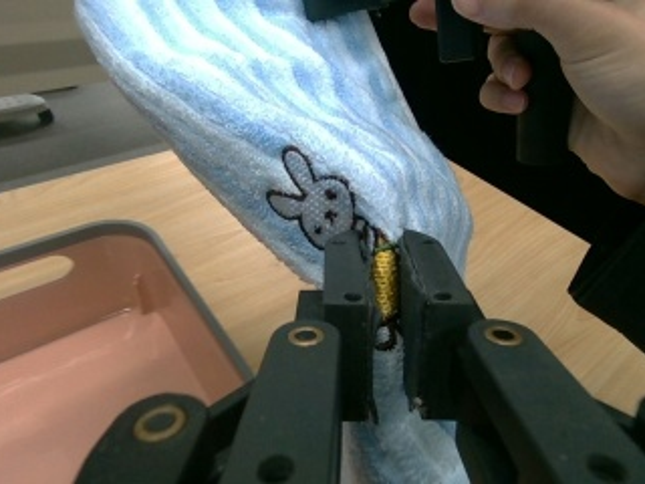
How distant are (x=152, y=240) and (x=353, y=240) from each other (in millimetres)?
235

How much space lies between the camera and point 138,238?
1.037 feet

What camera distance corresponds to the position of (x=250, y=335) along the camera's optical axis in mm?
357

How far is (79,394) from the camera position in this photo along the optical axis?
0.308 metres

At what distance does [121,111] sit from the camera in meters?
1.840

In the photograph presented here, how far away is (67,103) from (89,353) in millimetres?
1887

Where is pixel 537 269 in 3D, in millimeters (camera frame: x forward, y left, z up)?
(445, -222, -28)

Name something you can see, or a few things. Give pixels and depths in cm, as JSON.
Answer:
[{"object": "yellow tag", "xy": [385, 279], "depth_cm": 10.6}, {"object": "pink plastic bin", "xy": [39, 341], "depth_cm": 33.1}, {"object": "small embroidered bunny", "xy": [313, 208], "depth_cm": 12.5}]

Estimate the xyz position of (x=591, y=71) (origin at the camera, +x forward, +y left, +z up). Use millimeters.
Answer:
(163, -103, 65)

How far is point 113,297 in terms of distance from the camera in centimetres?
34.8

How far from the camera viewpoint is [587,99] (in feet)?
0.567

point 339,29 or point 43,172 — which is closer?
point 339,29

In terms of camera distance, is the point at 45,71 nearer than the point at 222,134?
No

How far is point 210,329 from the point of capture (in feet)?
0.842

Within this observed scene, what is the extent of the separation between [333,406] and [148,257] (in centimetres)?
29.3

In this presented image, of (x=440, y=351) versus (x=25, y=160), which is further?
(x=25, y=160)

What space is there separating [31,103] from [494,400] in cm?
200.9

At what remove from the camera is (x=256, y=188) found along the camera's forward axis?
129 mm
